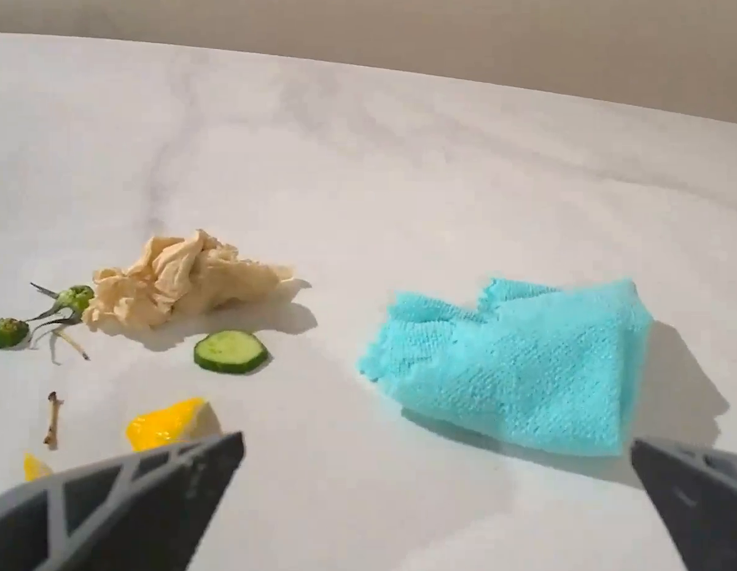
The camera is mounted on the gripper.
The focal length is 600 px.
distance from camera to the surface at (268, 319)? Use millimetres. 293 millimetres.
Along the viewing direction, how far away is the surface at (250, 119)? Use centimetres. 58.1 centimetres.
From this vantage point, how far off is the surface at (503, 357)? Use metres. 0.226 metres.
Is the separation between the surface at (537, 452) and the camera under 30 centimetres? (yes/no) Yes.
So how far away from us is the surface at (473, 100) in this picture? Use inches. 27.7 inches.
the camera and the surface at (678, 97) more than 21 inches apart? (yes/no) Yes.
